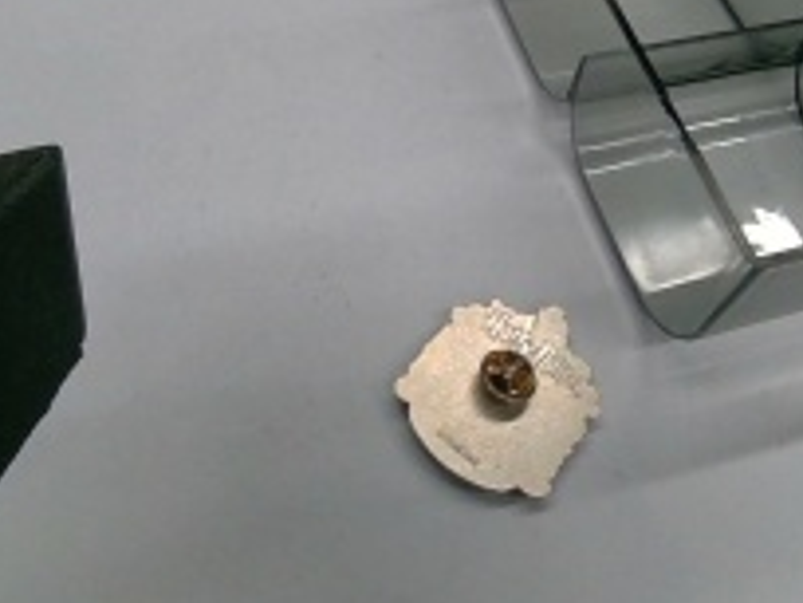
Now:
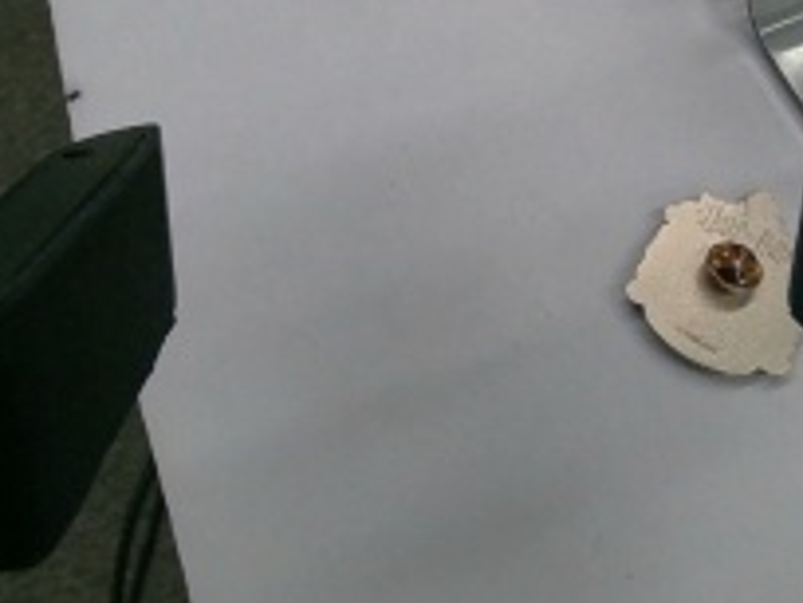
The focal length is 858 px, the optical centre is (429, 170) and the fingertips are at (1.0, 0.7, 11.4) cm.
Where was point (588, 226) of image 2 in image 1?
[370, 314]
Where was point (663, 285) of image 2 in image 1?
[433, 386]
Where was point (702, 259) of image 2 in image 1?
[478, 364]
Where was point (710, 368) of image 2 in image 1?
[467, 481]
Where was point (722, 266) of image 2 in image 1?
[495, 373]
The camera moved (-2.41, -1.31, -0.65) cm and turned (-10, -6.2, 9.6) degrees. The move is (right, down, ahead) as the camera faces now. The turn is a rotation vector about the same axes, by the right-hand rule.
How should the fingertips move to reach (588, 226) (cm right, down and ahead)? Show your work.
In image 1: (370, 314)
Lens distortion: small
Corrected for the turn = (370, 314) rotated by (10, 6.2, -9.6) degrees = (475, 163)
Disparity in x = 475 − 588 = -113 px
Pixels from centre = 475 − 429 = 46 px
Depth = (focal length × move right − pixels from centre × move ahead) ÷ disparity = (858 × (-2.41) − 46 × (-0.65)) ÷ (-113) = (-2067.78 − (-29.9)) ÷ (-113) = -2037.88 ÷ (-113) = 18.0 cm
Right of the camera = (x − centre x) × depth ÷ focal length = (588 − 429) × 18.0 ÷ 858 = 3.3 cm
Down from the camera = (y − centre y) × depth ÷ focal length = (226 − 170) × 18.0 ÷ 858 = 1.2 cm
Offset = (right, down, depth) − fingertips = (3.3, 1.2, 18.0) − (1.0, 0.7, 11.4) = (2.3, 0.5, 6.6) cm
If I closed now, would that point be between the fingertips? no
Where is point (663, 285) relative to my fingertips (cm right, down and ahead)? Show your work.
In image 1: (433, 386)
Lens distortion: small
Corrected for the turn = (433, 386) rotated by (10, 6.2, -9.6) degrees = (548, 222)
Disparity in x = 548 − 663 = -115 px
Pixels from centre = 548 − 429 = 119 px
Depth = (focal length × move right − pixels from centre × move ahead) ÷ disparity = (858 × (-2.41) − 119 × (-0.65)) ÷ (-115) = (-2067.78 − (-77.35)) ÷ (-115) = -1990.43 ÷ (-115) = 17.3 cm
Right of the camera = (x − centre x) × depth ÷ focal length = (663 − 429) × 17.3 ÷ 858 = 4.7 cm
Down from the camera = (y − centre y) × depth ÷ focal length = (285 − 170) × 17.3 ÷ 858 = 2.3 cm
Offset = (right, down, depth) − fingertips = (4.7, 2.3, 17.3) − (1.0, 0.7, 11.4) = (3.7, 1.6, 5.9) cm
If I closed now, would that point be between the fingertips? no
